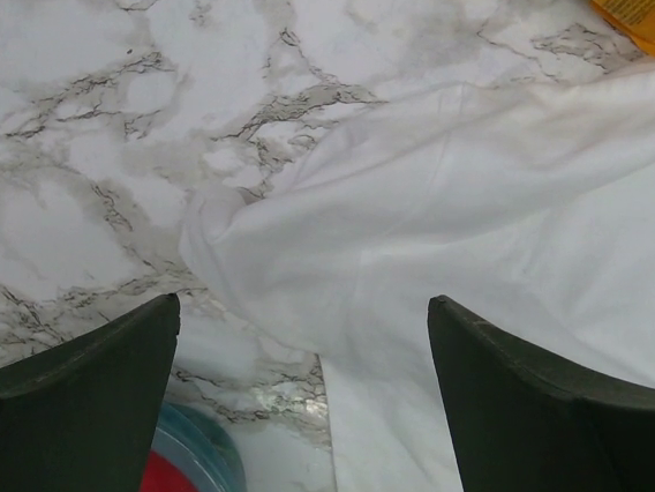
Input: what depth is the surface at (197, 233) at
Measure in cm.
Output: 29.6 centimetres
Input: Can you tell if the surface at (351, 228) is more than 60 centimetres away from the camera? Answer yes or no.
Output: no
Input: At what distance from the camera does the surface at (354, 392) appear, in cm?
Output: 28.8 centimetres
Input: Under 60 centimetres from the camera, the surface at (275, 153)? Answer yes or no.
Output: yes
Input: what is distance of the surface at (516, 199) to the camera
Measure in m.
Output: 0.244 metres
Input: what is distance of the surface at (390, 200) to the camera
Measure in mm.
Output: 252 millimetres
